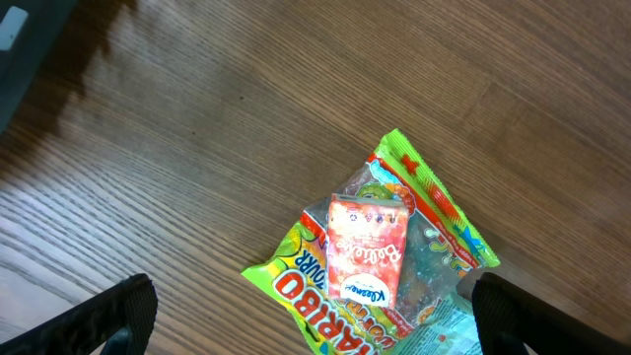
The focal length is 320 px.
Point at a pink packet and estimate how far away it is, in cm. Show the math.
Position in the image: (367, 220)
Edge pixels: (357, 301), (370, 199)
Size in pixels = √((370 - 357)² + (301 - 199)²) = 103 px
Actual size ≈ 7.2 cm
Distance = focal length · actual size / size in pixels = 320 · 7.2 / 103 = 22.4 cm
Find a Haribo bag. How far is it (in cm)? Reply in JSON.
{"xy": [347, 326], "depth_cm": 24.9}
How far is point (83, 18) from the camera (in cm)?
22.8
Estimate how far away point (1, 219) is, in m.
0.246
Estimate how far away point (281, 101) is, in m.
0.247
